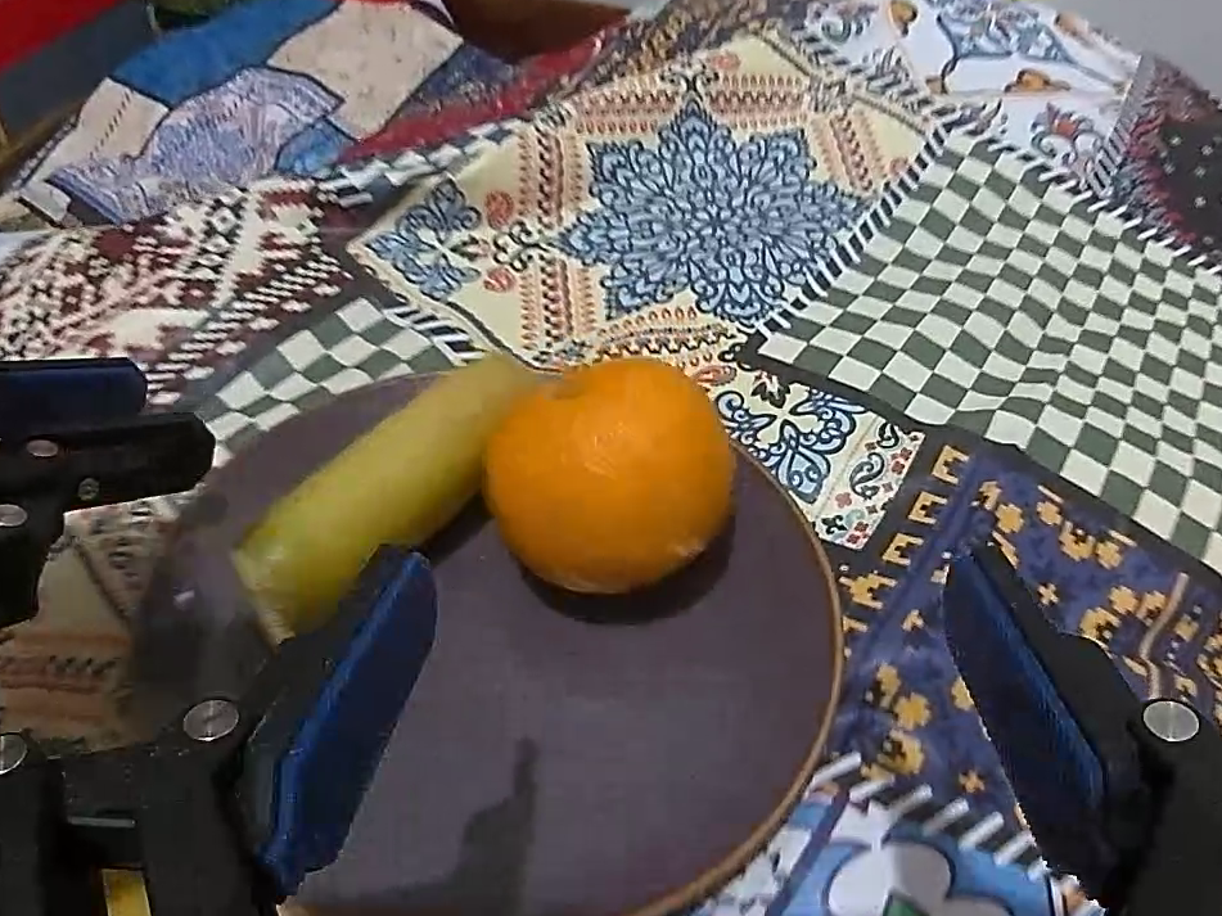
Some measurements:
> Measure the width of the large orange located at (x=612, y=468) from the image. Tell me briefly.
Close to 6.1 cm.
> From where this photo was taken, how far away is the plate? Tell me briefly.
Depth: 17.0 cm.
